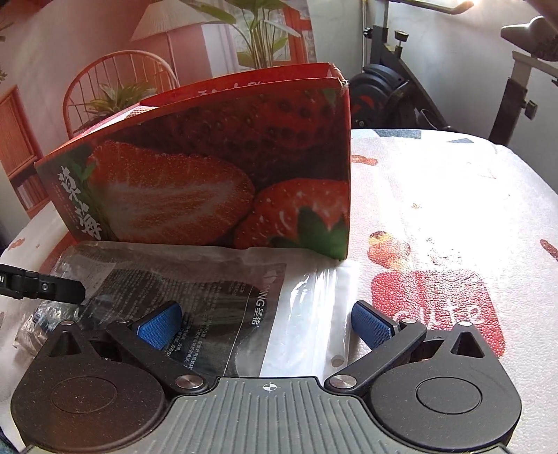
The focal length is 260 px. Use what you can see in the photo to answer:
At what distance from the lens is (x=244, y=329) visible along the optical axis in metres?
0.156

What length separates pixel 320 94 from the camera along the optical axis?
11.6 centimetres

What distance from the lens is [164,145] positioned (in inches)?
6.01

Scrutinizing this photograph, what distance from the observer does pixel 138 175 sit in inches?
6.85

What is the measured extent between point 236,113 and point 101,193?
0.147 meters

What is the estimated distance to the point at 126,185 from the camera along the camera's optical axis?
18.3 cm

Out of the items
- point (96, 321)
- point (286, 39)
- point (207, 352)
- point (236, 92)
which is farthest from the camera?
point (286, 39)

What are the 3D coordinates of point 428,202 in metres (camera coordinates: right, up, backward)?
(0.169, 0.044, -0.231)

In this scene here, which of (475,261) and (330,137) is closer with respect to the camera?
(330,137)

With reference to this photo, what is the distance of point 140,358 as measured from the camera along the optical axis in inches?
2.58

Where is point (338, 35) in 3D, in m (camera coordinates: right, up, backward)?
(0.370, 1.066, -0.980)

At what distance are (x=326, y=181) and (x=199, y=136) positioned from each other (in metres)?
0.081

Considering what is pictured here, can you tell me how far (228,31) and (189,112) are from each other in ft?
2.594

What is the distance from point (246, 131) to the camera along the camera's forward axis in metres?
0.138

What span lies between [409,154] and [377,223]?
185 millimetres

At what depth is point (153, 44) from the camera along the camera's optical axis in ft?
1.902

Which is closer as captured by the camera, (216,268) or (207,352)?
(207,352)

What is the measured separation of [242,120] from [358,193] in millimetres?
168

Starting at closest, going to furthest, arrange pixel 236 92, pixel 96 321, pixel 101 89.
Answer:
pixel 236 92 → pixel 96 321 → pixel 101 89

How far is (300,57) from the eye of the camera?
752 mm

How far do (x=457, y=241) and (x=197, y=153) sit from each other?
0.717 feet

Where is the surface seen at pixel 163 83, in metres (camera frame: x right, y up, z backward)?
(-0.332, 0.516, -0.679)

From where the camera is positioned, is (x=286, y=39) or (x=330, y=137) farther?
(x=286, y=39)
